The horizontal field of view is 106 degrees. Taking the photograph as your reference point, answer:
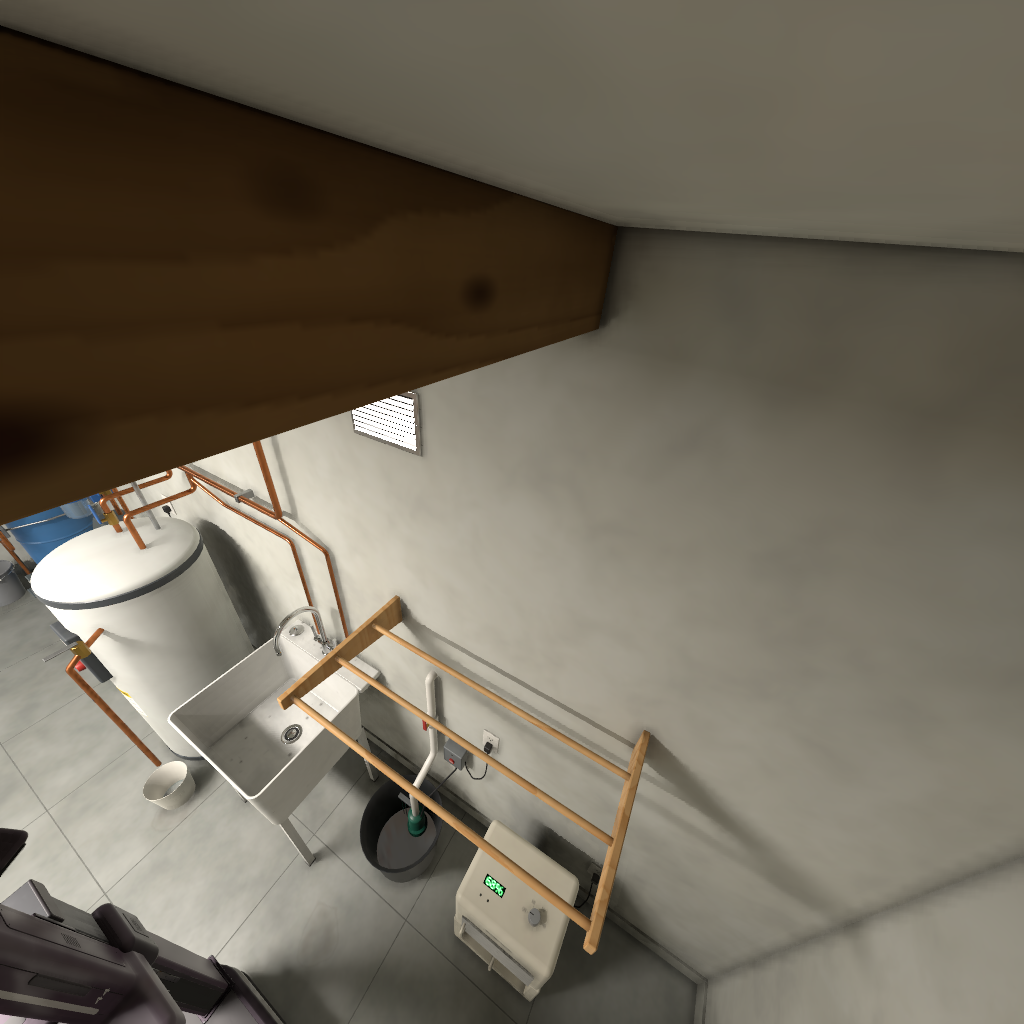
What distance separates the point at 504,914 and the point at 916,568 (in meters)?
1.628

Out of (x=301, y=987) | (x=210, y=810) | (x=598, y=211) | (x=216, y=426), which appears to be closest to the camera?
(x=216, y=426)

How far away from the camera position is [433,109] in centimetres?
14.5

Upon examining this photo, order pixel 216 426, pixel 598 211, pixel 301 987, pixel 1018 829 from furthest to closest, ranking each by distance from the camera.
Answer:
pixel 301 987, pixel 1018 829, pixel 598 211, pixel 216 426

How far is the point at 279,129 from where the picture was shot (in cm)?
17.4

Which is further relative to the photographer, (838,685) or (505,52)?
(838,685)

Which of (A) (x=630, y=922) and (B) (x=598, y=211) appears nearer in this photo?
(B) (x=598, y=211)

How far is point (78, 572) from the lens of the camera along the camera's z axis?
1507 millimetres

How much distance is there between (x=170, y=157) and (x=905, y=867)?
1524 millimetres

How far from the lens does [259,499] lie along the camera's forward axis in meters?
1.582

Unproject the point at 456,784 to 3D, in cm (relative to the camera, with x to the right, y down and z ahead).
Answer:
(-28.6, 140.4, 198.7)

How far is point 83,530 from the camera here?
2935 millimetres

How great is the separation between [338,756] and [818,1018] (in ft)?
5.778

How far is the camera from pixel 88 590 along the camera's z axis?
1.466m

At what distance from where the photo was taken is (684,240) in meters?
0.541

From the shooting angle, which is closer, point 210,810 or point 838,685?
point 838,685

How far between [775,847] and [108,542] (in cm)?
261.4

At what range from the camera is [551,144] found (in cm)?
17.7

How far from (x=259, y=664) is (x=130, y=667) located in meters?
0.490

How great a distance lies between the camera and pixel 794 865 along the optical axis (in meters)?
1.020

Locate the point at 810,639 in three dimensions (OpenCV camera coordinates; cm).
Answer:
(55.4, 23.7, 71.6)

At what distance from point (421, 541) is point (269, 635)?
1.866m

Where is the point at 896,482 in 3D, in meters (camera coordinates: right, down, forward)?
(0.547, -0.042, 0.549)
